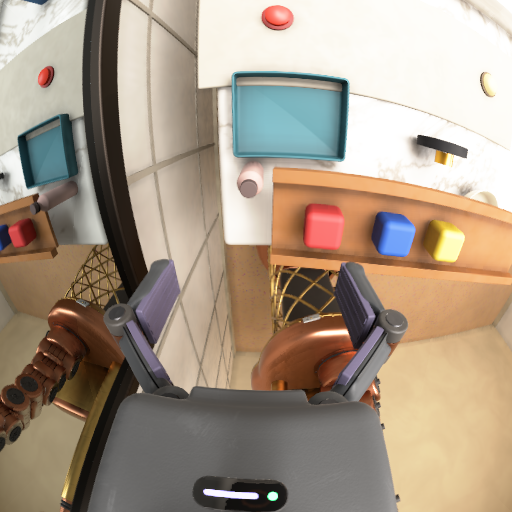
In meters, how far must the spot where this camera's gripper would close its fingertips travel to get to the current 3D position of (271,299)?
0.922

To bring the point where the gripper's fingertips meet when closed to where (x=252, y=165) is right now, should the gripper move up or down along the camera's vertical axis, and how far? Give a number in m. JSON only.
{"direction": "up", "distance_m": 0.148}

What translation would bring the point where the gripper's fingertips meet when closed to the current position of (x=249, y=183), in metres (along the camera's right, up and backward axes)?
(-0.008, 0.099, -0.134)

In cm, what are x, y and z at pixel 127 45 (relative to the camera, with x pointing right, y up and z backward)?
(-24.5, 40.1, -26.5)

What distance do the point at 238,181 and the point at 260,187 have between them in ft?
0.099

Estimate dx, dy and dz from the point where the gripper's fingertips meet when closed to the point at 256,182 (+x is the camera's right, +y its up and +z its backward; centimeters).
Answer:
(0.0, 10.7, -15.3)

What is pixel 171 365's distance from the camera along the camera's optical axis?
599 millimetres

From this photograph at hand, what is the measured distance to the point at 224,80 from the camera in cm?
29.7

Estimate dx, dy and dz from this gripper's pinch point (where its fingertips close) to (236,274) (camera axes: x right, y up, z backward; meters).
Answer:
(-0.137, -0.117, -1.491)

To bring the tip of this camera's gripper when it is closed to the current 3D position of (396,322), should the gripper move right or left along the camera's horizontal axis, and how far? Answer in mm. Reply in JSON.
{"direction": "right", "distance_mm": 59}

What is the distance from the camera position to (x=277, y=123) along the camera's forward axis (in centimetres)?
33.7

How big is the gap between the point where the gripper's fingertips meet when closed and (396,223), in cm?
23.2

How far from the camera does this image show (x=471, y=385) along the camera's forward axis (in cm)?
140.1

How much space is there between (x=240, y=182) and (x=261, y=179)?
0.028 meters

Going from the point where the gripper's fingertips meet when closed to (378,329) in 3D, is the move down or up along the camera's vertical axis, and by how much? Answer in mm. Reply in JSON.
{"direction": "down", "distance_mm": 18}

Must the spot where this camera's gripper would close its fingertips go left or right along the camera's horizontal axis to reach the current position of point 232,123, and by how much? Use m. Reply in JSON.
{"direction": "left", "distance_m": 0.036}

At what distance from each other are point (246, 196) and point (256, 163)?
109mm

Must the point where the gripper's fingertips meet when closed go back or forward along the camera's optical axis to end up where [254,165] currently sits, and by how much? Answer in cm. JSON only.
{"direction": "forward", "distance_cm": 19.8}

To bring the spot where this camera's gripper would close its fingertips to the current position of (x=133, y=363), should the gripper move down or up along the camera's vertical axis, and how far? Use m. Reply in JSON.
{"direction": "down", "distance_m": 0.030}

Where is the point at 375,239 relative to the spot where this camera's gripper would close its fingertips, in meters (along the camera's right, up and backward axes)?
(0.169, 0.036, -0.166)
